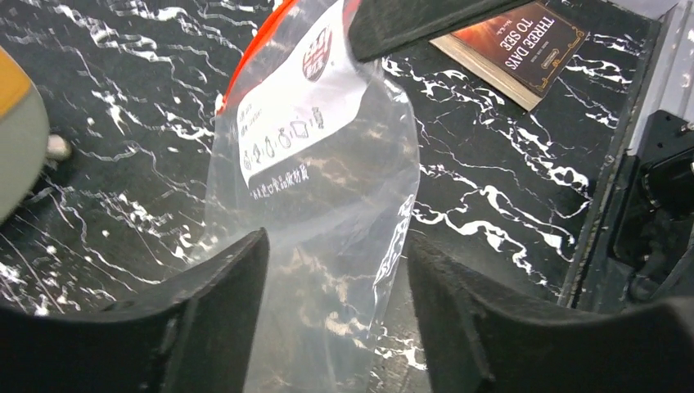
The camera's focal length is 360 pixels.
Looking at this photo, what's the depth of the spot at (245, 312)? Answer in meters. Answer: Its depth is about 0.117 meters.
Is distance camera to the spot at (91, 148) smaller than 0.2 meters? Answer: no
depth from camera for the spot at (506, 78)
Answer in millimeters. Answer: Roughly 392 millimeters from the viewpoint.
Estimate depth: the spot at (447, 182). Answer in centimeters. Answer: Approximately 37.0 centimeters.
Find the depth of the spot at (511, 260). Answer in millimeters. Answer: It's 348 millimeters away.
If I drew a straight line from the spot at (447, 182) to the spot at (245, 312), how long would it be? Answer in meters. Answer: I get 0.295 meters.
